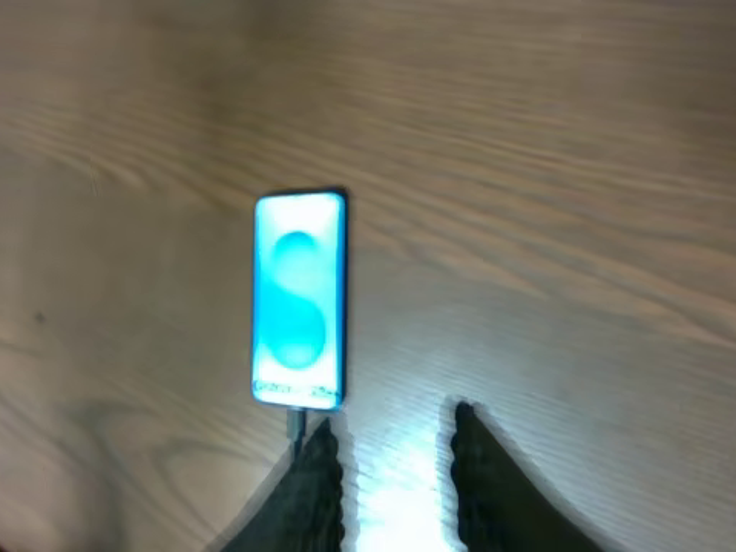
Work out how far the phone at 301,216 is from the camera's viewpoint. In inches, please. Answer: 14.4
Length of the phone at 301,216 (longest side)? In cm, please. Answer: 15.9
